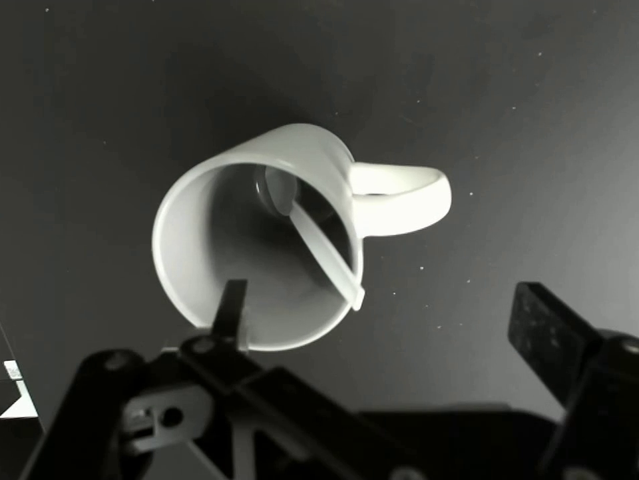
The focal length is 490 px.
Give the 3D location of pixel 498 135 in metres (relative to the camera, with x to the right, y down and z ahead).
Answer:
(0.102, -0.060, 0.285)

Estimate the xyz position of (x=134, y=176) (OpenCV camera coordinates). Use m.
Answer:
(-0.125, -0.043, 0.322)

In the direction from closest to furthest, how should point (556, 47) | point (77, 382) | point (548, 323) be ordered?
point (77, 382)
point (548, 323)
point (556, 47)

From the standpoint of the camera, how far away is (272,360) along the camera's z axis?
366 millimetres

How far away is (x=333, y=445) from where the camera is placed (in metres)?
0.08

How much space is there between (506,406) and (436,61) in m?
0.24

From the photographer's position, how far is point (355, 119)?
0.29 metres

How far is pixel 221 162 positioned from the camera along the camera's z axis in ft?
0.59

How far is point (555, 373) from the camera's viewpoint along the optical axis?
13.8cm

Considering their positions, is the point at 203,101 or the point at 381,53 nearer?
the point at 381,53

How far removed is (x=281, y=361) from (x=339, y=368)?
0.143ft

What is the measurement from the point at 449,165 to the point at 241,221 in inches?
5.04

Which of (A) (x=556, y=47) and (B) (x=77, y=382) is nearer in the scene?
(B) (x=77, y=382)

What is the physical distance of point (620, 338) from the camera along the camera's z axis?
0.407 ft

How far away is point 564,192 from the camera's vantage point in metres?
0.29

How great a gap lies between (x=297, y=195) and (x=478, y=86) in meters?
0.12

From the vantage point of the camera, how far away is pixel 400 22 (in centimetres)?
26.9

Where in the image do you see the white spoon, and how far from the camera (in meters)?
(323, 253), 0.210 meters
